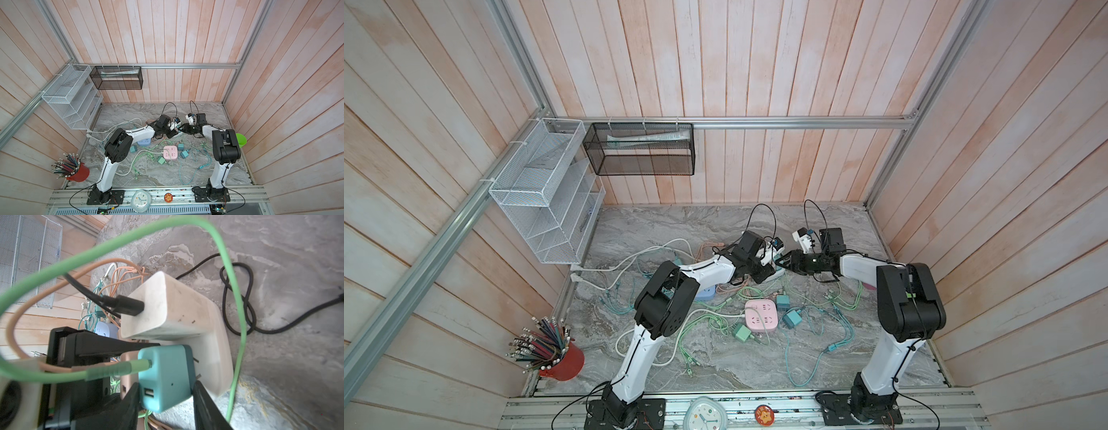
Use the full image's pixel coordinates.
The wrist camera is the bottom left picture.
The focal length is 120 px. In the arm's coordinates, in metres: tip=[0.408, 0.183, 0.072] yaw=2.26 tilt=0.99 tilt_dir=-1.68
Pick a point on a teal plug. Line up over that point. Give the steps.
Teal plug: at (163, 369)
Where the gripper would land: (201, 374)
Gap right in the picture: about 0.011 m, after correcting for the viewing angle (in raw pixels, the point is left of the landing spot)
Gap up in the picture: about 0.017 m
Picture right, in the arm's axes = (cos(yaw), sin(yaw)) = (cos(2.26), sin(2.26)) = (-0.636, 0.772)
Picture up, in the arm's axes = (-sin(yaw), cos(yaw)) = (-0.772, -0.636)
Move = gap right * picture right + gap up * picture up = 0.011 * (-0.636, 0.772) + 0.017 * (-0.772, -0.636) = (-0.020, -0.002) m
New position = tip + move = (0.408, 0.183) + (-0.020, -0.002) = (0.388, 0.181) m
Length of the move = sqrt((-0.020)^2 + (-0.002)^2) = 0.02010 m
Lined up before the move (within 0.02 m)? 0.02010 >= 0.02, so no
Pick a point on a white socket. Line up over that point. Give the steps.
White socket: at (214, 345)
Where the gripper would land: (201, 374)
Gap right in the picture: about 0.030 m
Gap up in the picture: about 0.032 m
Picture right, in the arm's axes = (cos(yaw), sin(yaw)) = (cos(2.26), sin(2.26)) = (-0.636, 0.772)
Picture up, in the arm's axes = (-sin(yaw), cos(yaw)) = (-0.772, -0.636)
Move = gap right * picture right + gap up * picture up = 0.030 * (-0.636, 0.772) + 0.032 * (-0.772, -0.636) = (-0.044, 0.003) m
New position = tip + move = (0.408, 0.183) + (-0.044, 0.003) = (0.364, 0.186) m
Length of the move = sqrt((-0.044)^2 + 0.003^2) = 0.044 m
Lined up before the move (within 0.02 m)? 0.044 >= 0.02, so no
